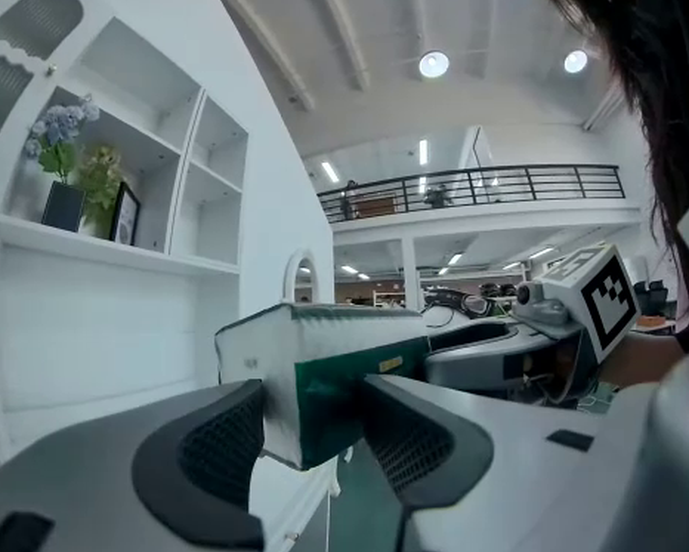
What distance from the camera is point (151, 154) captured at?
1.513 feet

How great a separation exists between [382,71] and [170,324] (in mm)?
5962

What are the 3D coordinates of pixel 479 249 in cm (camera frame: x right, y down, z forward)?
(337.0, -64.5, 525.3)

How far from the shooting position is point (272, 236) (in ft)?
4.729

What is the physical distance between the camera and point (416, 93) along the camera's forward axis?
4.279 m

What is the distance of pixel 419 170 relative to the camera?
5.850 m

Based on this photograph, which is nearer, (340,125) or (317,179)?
(340,125)

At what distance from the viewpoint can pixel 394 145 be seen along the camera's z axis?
5.284 m

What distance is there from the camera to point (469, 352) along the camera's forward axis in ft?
0.488

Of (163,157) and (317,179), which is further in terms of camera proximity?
(317,179)

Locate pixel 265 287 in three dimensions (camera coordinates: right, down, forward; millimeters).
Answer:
(-485, 74, 1312)

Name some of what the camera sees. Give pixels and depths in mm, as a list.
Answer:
- pack [320, 349]: 94 mm

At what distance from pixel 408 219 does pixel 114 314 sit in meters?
4.426

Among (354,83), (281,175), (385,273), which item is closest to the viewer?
(281,175)

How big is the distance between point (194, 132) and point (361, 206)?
14.638ft

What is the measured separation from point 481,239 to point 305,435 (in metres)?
5.388

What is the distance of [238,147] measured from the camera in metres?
0.831

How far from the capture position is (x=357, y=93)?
4387mm
